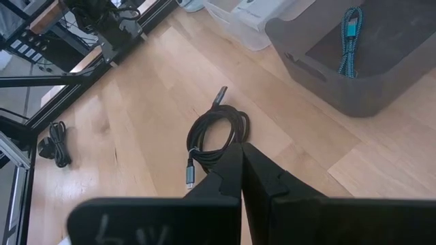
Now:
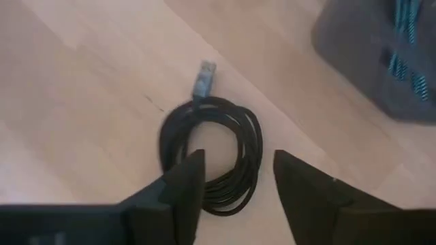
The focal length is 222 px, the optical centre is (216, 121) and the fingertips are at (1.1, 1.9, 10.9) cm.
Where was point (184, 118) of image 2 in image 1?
[206, 116]
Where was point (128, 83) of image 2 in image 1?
[186, 103]
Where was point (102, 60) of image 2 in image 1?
[178, 93]
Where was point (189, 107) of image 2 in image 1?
[209, 110]
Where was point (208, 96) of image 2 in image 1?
[221, 104]
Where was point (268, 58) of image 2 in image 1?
[260, 84]
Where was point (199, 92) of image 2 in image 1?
[215, 101]
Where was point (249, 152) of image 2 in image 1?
[237, 136]
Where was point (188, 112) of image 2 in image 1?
[208, 113]
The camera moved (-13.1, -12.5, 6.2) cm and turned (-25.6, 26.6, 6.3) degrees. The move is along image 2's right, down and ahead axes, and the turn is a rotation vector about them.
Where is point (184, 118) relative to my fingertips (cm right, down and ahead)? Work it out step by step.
Match in image 1: (206, 116)
Lens distortion: small
Corrected for the turn = (206, 116) rotated by (25.6, -26.6, -6.3) degrees = (73, 5)
Parallax in y = 5 - 118 = -113 px
Pixels from centre = 5 - 121 = -116 px
Depth = (focal length * move down - pixels from centre * move ahead) / parallax = (222 * (-12.5) - (-116) * 6.2) / (-113) = (-2775 - (-719.2)) / (-113) = -2055.8 / (-113) = 18.2 cm
Right of the camera = (x - centre x) * depth / focal length = (184 - 216) * 18.2 / 222 = -2.6 cm
Down from the camera = (y - centre y) * depth / focal length = (118 - 121) * 18.2 / 222 = -0.2 cm
From the fingertips = (right, down, depth) - fingertips = (-2.6, -0.2, 18.2) - (1.1, 1.9, 10.9) = (-3.7, -2.1, 7.3) cm
Between the fingers? no
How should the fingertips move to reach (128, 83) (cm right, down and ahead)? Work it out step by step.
Match in image 1: (186, 103)
Lens distortion: small
Corrected for the turn = (186, 103) rotated by (25.6, -26.6, -6.3) degrees = (36, -16)
Parallax in y = -16 - 83 = -99 px
Pixels from centre = -16 - 121 = -137 px
Depth = (focal length * move down - pixels from centre * move ahead) / parallax = (222 * (-12.5) - (-137) * 6.2) / (-99) = (-2775 - (-849.4)) / (-99) = -1925.6 / (-99) = 19.5 cm
Right of the camera = (x - centre x) * depth / focal length = (128 - 216) * 19.5 / 222 = -7.7 cm
Down from the camera = (y - centre y) * depth / focal length = (83 - 121) * 19.5 / 222 = -3.3 cm
From the fingertips = (right, down, depth) - fingertips = (-7.7, -3.3, 19.5) - (1.1, 1.9, 10.9) = (-8.8, -5.2, 8.6) cm
Between the fingers? no
